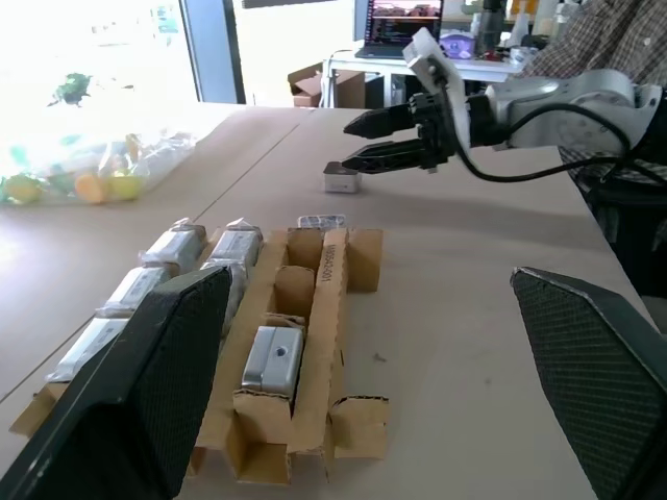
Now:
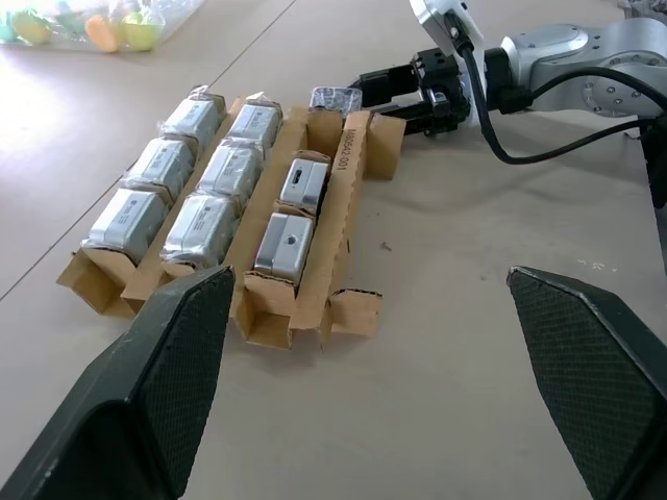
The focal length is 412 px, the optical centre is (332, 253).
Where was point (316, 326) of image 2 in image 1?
[318, 445]
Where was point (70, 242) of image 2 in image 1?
[33, 386]
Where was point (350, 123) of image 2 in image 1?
[329, 239]
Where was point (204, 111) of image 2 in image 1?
[185, 240]
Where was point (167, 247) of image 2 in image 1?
hidden
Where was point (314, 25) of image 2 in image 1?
[286, 168]
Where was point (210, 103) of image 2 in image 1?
[191, 233]
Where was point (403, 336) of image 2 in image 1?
[418, 453]
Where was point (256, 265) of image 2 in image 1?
[244, 382]
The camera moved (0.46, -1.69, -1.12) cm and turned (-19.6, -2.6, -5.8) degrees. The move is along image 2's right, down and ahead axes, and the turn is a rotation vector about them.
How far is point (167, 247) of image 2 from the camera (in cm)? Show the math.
In image 1: hidden, so can't triangulate
Depth ≈ 21.3 cm
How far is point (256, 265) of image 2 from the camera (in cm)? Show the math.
In image 1: (244, 382)
Lens distortion: small
With the camera's turn undone = (244, 382) rotated by (19.6, 2.6, 5.8) degrees = (262, 229)
Disparity in y = 229 - 265 = -36 px
Pixels from centre = 229 - 253 = -24 px
Depth = (focal length × move down - pixels from centre × move ahead) / disparity = (412 × (-1.69) - (-24) × (-1.12)) / (-36) = (-696.28 - 26.88) / (-36) = -723.16 / (-36) = 20.1 cm
